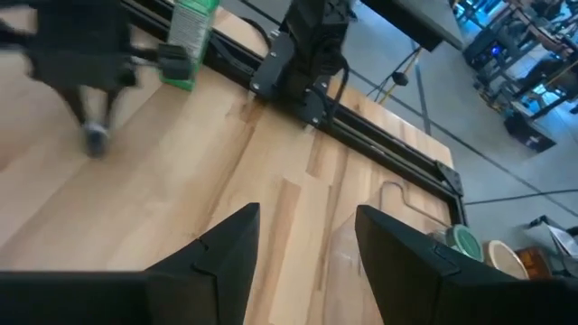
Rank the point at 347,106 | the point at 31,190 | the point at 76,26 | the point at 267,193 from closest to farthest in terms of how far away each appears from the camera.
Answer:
the point at 76,26, the point at 31,190, the point at 267,193, the point at 347,106

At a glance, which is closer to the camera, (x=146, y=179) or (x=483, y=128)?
(x=146, y=179)

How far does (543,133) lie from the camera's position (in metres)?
3.58

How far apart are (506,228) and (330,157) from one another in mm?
2511

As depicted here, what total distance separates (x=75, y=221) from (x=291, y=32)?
347 mm

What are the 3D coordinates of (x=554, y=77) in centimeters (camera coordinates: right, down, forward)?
(314.8, -102.5, 342.0)

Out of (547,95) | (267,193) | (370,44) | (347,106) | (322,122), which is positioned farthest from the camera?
(547,95)

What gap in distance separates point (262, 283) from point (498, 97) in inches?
178.59

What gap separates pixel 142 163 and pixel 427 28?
28.33 inches

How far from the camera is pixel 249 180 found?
0.37 m

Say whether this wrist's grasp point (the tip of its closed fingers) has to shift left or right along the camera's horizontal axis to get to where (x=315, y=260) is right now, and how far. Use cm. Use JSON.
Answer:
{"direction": "right", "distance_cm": 2.4}

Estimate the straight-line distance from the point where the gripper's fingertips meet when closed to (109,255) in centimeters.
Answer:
23.4

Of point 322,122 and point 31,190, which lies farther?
point 322,122

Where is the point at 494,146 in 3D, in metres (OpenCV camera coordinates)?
(2.207, -0.186, 3.086)

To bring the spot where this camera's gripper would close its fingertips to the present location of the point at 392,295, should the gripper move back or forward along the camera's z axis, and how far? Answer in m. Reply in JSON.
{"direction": "back", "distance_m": 0.031}

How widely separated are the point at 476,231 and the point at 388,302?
243.4cm

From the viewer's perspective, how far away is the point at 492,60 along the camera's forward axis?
4.09 metres

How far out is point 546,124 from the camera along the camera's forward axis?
12.734 feet

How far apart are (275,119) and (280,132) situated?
0.03 metres

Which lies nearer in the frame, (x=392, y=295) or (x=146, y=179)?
(x=392, y=295)

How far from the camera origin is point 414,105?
2779 mm

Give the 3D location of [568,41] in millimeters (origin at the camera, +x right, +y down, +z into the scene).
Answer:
(3251, -1410, 3362)

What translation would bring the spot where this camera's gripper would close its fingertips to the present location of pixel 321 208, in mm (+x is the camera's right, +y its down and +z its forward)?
(36, 42, 292)

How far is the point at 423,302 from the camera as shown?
2.51 inches

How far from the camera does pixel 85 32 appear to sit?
8.70 inches

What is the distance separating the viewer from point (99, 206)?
0.911 ft

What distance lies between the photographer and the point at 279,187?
38.8 cm
